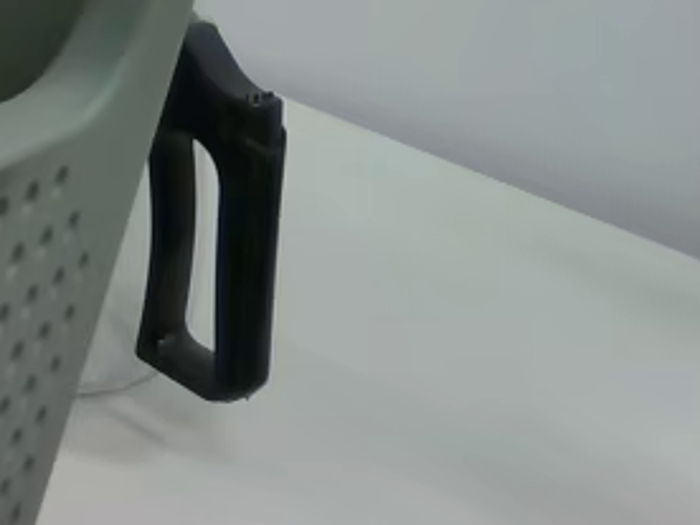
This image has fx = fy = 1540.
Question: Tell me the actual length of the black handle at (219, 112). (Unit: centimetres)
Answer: About 10.4 cm

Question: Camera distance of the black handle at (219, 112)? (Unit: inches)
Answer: About 17.1 in

